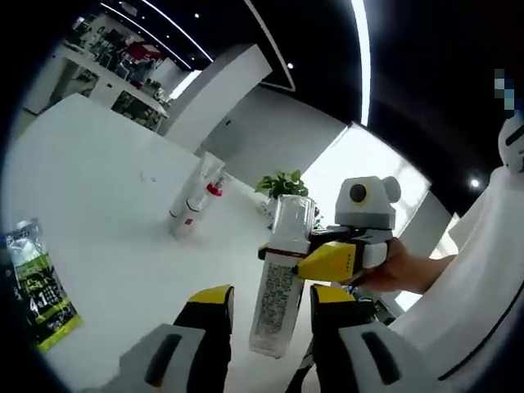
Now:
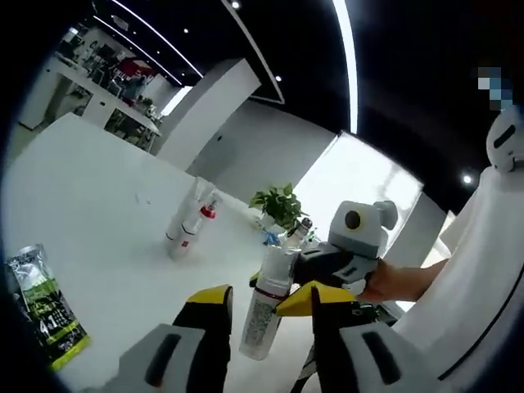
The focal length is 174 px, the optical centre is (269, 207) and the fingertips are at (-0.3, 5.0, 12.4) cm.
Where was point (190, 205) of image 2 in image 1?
[196, 182]
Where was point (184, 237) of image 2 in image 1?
[188, 215]
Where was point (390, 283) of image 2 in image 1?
[404, 267]
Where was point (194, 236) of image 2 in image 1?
[199, 213]
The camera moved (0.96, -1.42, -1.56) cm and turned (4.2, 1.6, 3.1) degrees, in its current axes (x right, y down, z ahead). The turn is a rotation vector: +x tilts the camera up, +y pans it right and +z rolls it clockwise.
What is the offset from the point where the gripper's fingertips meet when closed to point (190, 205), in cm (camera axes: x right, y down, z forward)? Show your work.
Match in image 1: (196, 182)
Lens distortion: small
With the camera's turn undone = (196, 182) rotated by (-4.2, -1.6, -3.1) degrees = (190, 199)
Shift in y = 199 - 205 = -6 px, too small to triangulate
Depth ~ 33.2 cm
Right of the camera ~ -16.4 cm
Down from the camera ~ -0.6 cm
Offset = (right, down, depth) - fingertips = (-16.4, -0.6, 33.2) - (-0.3, 5.0, 12.4) = (-16.1, -5.6, 20.8) cm
Would closing now pinch that exact spot? no
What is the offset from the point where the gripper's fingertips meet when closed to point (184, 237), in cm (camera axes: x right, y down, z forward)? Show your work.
Match in image 1: (188, 215)
Lens distortion: small
With the camera's turn undone = (188, 215) rotated by (-4.2, -1.6, -3.1) degrees = (182, 233)
Shift in y = 233 - 237 = -4 px, too small to triangulate
Depth ~ 32.6 cm
Right of the camera ~ -17.7 cm
Down from the camera ~ 6.2 cm
Offset = (right, down, depth) - fingertips = (-17.7, 6.2, 32.6) - (-0.3, 5.0, 12.4) = (-17.4, 1.2, 20.2) cm
Would closing now pinch that exact spot? no
